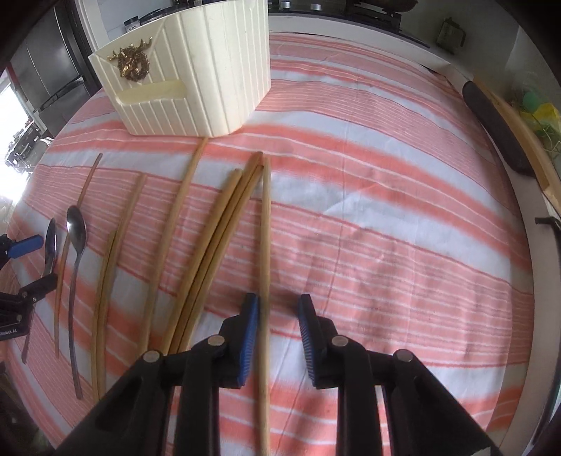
Of the surface at (170, 276) and the surface at (261, 116), which sits deeper in the scene?
Options: the surface at (170, 276) | the surface at (261, 116)
the surface at (261, 116)

Which of the surface at (370, 111) and the surface at (322, 76) is at the greater distance from the camera?
Options: the surface at (322, 76) | the surface at (370, 111)
the surface at (322, 76)

Farther one, the surface at (274, 72) or the surface at (248, 205)?
Options: the surface at (274, 72) | the surface at (248, 205)
the surface at (274, 72)

Less than 0.3m from the camera: is that where the surface at (328, 245) is?
Options: Yes | No
Yes

